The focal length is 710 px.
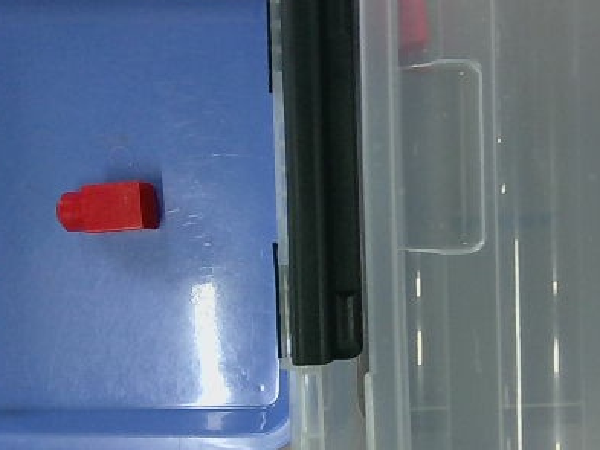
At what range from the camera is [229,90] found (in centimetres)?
49.2

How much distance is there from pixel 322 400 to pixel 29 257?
10.99 inches

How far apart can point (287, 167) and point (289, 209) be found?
1.9 cm

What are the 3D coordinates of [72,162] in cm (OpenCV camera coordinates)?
(-15.4, -4.2, 50.3)

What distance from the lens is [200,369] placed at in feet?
1.618

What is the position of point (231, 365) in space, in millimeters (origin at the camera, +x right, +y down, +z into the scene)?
(-47, 97, 491)

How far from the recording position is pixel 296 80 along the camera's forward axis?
31.2 centimetres

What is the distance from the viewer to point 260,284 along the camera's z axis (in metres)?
0.488

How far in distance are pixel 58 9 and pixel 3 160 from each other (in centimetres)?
10.9

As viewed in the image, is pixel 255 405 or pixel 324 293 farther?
pixel 255 405

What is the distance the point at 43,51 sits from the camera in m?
0.506

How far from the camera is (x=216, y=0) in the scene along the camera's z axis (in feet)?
1.619

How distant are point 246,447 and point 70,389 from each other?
0.431 feet

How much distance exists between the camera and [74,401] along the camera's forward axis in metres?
0.502

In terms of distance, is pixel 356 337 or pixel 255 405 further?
pixel 255 405

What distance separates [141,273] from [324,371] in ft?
0.728

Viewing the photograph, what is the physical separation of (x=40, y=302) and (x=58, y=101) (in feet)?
0.453

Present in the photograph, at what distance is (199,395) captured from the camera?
493 mm

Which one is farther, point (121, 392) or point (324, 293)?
point (121, 392)

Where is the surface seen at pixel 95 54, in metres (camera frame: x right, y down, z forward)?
(-0.137, -0.115, 0.502)

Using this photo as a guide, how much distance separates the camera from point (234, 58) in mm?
492
